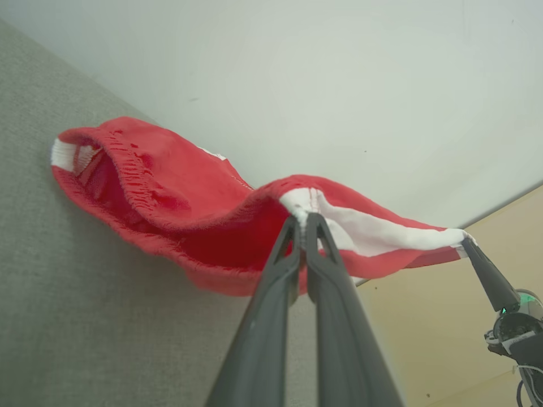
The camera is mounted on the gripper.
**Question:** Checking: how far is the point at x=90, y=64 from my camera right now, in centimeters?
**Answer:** ~40.9 cm

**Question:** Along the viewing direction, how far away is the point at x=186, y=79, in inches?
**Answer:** ~18.0 in

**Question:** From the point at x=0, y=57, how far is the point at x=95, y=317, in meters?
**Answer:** ~0.206 m

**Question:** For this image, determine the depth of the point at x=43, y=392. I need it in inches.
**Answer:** ~4.7 in

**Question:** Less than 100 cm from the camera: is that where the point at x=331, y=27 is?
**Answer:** yes

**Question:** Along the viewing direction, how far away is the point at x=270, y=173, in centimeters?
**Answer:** ~64.0 cm

